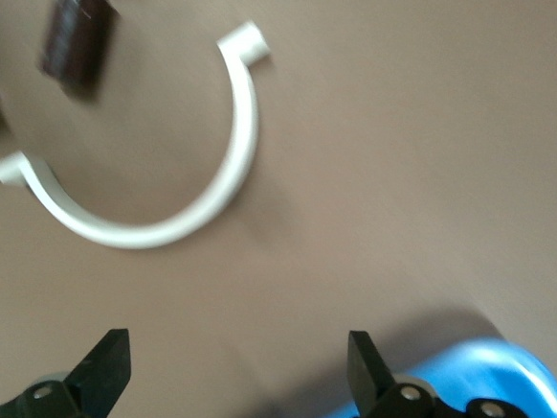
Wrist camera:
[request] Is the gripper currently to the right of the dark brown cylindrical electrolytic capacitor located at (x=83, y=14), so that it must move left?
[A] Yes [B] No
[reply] A
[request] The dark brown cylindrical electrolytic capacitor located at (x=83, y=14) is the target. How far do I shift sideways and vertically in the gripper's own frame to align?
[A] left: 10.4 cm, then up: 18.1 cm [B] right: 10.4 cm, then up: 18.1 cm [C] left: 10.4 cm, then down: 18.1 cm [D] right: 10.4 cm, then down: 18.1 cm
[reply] A
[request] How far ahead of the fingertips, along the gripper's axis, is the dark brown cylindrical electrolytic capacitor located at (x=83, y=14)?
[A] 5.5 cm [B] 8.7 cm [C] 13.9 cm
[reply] B
